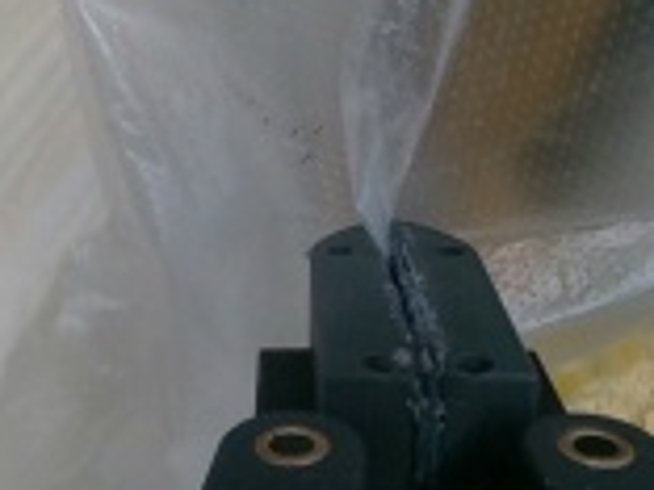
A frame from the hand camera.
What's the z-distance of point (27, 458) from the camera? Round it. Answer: approximately 7 inches
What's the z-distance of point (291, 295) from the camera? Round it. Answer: approximately 8 inches
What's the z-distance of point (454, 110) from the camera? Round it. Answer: approximately 6 inches
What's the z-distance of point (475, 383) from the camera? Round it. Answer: approximately 3 inches
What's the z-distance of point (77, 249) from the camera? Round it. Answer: approximately 8 inches
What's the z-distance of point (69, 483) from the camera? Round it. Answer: approximately 7 inches
